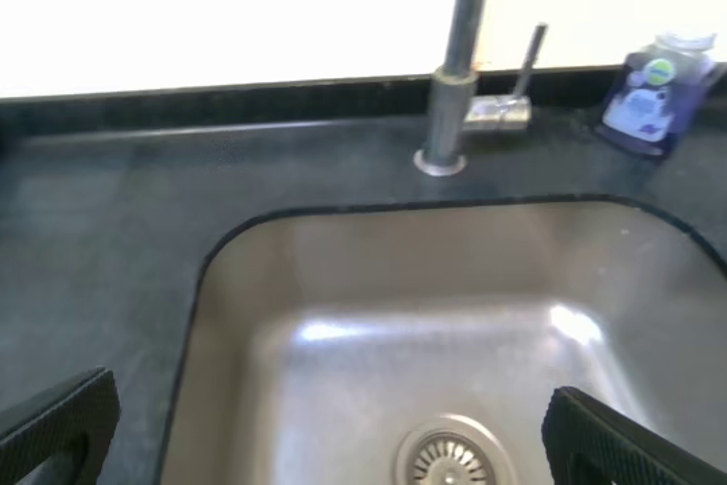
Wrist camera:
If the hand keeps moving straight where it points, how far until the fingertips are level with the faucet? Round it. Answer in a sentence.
The fingertips would come level with the faucet after a forward move of 32 centimetres.
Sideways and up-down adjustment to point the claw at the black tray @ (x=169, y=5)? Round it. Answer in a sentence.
I can't spot any black tray.
